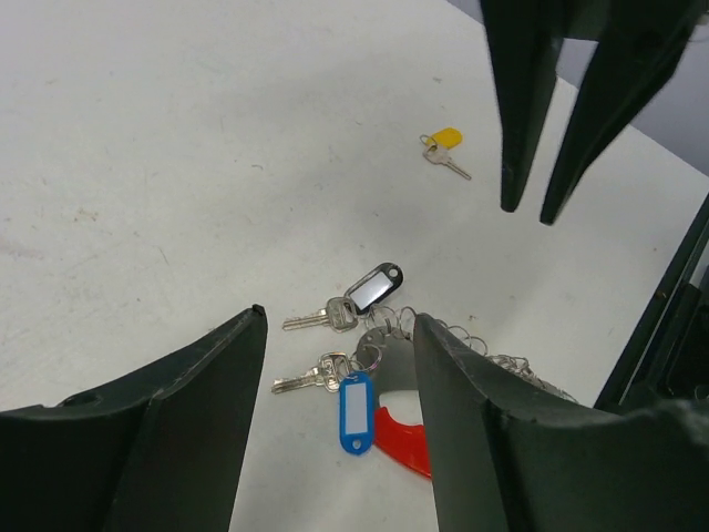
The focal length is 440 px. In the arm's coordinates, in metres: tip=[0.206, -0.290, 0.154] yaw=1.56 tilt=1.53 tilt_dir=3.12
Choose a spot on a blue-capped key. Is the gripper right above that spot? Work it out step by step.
Blue-capped key: pixel (356, 388)
Going straight down, the gripper lands at: (289, 435)
Offset right in the image ≈ 0.038 m
Offset up in the image ≈ 0.028 m
Image right, in the arm's axes = (cos(yaw), sin(yaw)) = (cos(1.56), sin(1.56)) = (0.011, 1.000)
Image up, in the arm's axes = (-sin(yaw), cos(yaw)) = (-1.000, 0.011)
Move = offset right × image right + offset up × image up = 0.038 × (0.011, 1.000) + 0.028 × (-1.000, 0.011) = (-0.028, 0.038) m
Goal = tip + move = (0.206, -0.290) + (-0.028, 0.038) = (0.178, -0.252) m
Distance to move = √((-0.028)² + 0.038²) = 0.047 m
Lined up (within 0.02 m)? 0.047 ≥ 0.02, so no
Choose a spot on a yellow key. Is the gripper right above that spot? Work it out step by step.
Yellow key: pixel (449, 137)
Going straight down, the gripper lands at: (289, 435)
Offset right in the image ≈ 0.134 m
Offset up in the image ≈ 0.305 m
Image right, in the arm's axes = (cos(yaw), sin(yaw)) = (cos(1.56), sin(1.56)) = (0.011, 1.000)
Image up, in the arm's axes = (-sin(yaw), cos(yaw)) = (-1.000, 0.011)
Move = offset right × image right + offset up × image up = 0.134 × (0.011, 1.000) + 0.305 × (-1.000, 0.011) = (-0.304, 0.137) m
Goal = tip + move = (0.206, -0.290) + (-0.304, 0.137) = (-0.098, -0.153) m
Distance to move = √((-0.304)² + 0.137²) = 0.333 m
Lined up (within 0.02 m)? 0.333 ≥ 0.02, so no
